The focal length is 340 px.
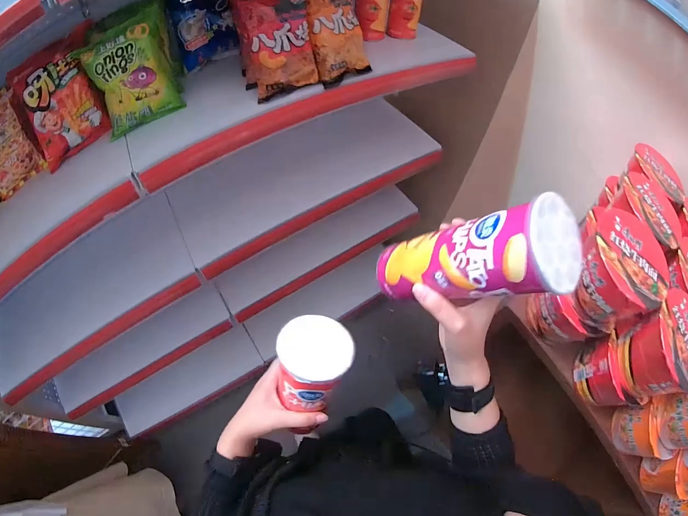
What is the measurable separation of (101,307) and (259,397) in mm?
545

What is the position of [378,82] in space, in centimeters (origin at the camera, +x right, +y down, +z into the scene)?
(5.7, -29.2, 50.3)

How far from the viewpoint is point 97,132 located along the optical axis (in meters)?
0.411

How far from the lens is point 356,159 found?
0.755m

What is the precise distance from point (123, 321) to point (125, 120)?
0.437 m

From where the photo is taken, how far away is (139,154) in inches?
15.99

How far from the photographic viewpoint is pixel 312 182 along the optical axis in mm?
726

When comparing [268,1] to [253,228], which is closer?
[268,1]

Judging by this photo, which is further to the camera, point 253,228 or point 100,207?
point 253,228

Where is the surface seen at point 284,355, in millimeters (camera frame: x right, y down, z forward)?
(-53, 88, 291)

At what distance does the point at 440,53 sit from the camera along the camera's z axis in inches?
21.31

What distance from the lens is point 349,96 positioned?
1.618 ft

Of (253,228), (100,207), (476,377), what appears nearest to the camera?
(476,377)

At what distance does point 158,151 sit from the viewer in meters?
0.410

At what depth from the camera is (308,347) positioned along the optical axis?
0.300 meters

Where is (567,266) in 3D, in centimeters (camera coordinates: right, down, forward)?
(15.4, 0.5, 19.6)

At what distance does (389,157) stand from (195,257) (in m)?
0.498

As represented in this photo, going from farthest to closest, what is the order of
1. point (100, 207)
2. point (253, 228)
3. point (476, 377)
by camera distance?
1. point (253, 228)
2. point (100, 207)
3. point (476, 377)

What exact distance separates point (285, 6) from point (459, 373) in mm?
512

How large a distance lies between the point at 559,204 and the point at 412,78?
427 mm

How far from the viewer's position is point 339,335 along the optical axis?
313 millimetres

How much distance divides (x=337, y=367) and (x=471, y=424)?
0.591 feet
